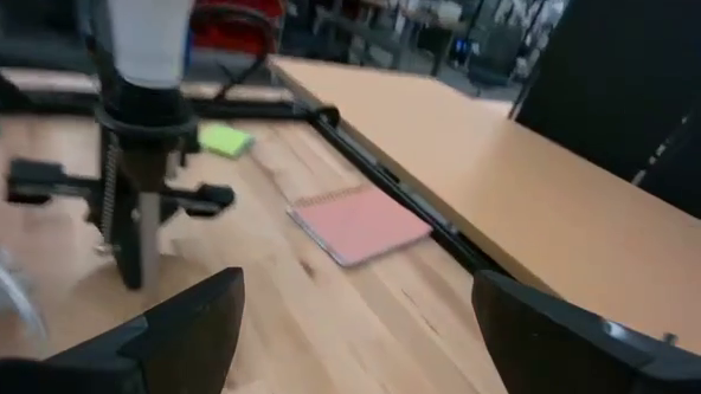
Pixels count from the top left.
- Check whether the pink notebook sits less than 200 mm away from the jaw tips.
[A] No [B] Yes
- A
